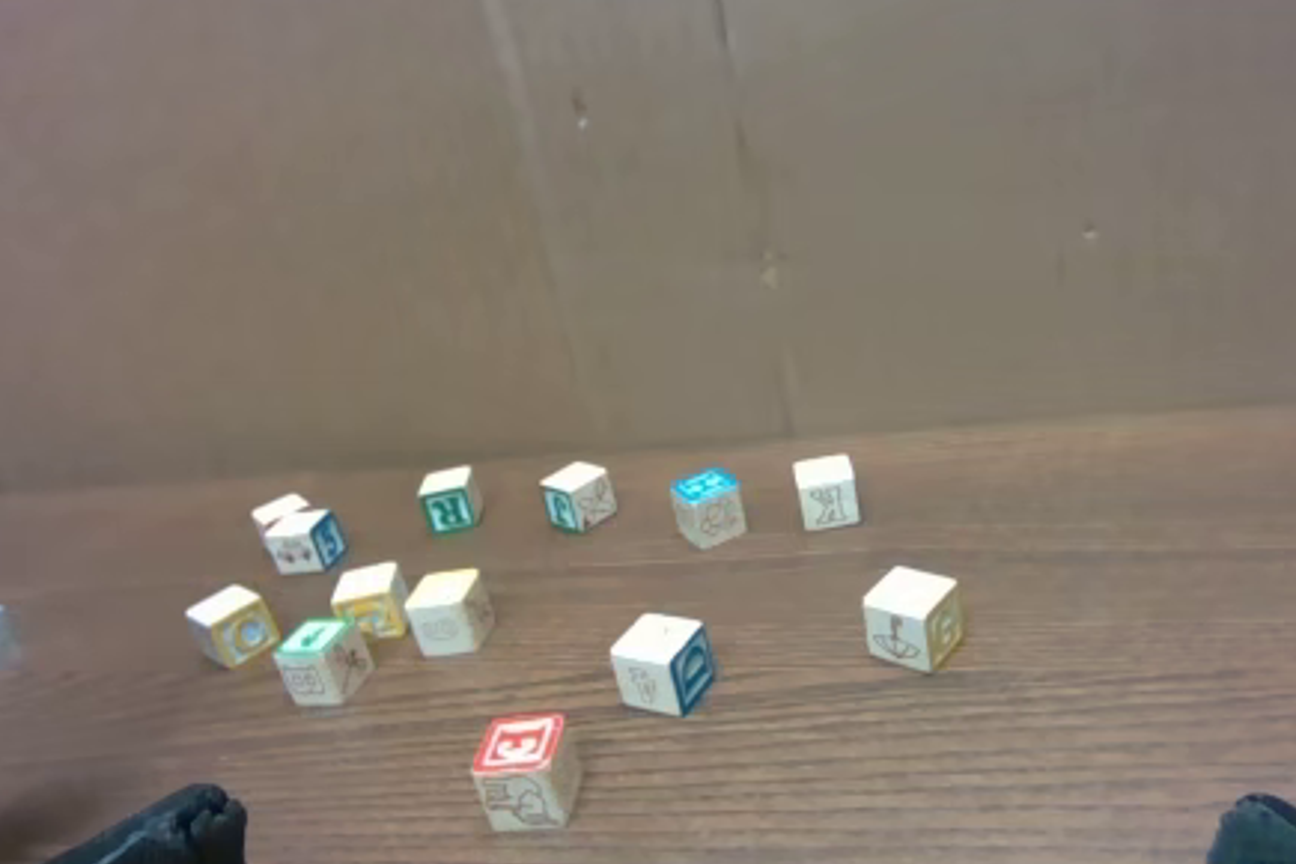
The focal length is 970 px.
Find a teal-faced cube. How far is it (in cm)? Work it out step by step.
Position in the image: (710, 516)
Edges: (700, 471), (716, 544)
Apparent size = √((716 - 700)² + (544 - 471)²) = 75 px
Physical size ≈ 4.1 cm
Distance = focal length × physical size / apparent size = 970 × 4.1 / 75 = 53.0 cm
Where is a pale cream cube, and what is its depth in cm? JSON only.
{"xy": [823, 475], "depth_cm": 51.8}
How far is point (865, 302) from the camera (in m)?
0.601
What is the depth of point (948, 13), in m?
0.518
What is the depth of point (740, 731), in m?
0.390
